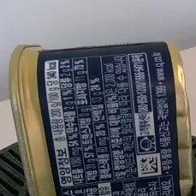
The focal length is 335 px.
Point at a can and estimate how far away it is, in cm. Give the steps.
Pixel: (114, 182)
Edge pixels: (28, 187), (192, 160)
Apparent span = sqrt((192 - 28)**2 + (187 - 160)**2) = 166 px
Real span ~ 4.7 cm
Depth = focal length * real span / apparent span = 335 * 4.7 / 166 = 9.5 cm
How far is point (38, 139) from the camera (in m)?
0.091
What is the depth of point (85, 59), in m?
0.090
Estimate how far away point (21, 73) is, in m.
0.088
